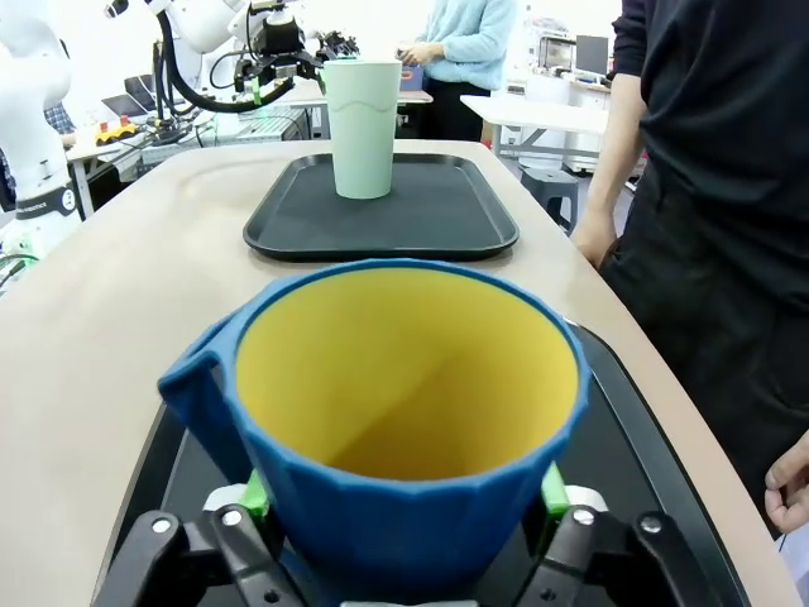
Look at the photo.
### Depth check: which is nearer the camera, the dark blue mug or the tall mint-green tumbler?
The dark blue mug.

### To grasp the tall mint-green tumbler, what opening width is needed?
7.3 cm.

